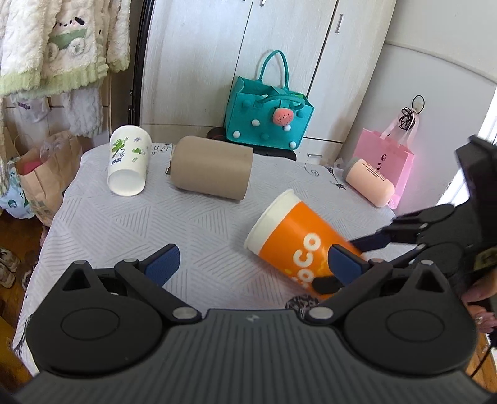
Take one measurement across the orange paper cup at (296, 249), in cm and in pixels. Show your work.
True span ≈ 6.5 cm
Endpoints: (279, 269), (324, 220)
Span in the image = √((324 - 279)² + (269 - 220)²) = 67 px
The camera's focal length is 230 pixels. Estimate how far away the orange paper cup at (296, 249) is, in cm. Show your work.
Distance = focal length · true span / span in the image = 230 · 6.5 / 67 = 22.3 cm
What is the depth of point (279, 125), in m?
0.759
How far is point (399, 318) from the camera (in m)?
0.049
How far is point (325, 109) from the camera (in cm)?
102.7
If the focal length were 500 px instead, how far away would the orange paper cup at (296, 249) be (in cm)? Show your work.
Distance = focal length · true span / span in the image = 500 · 6.5 / 67 = 48.5 cm
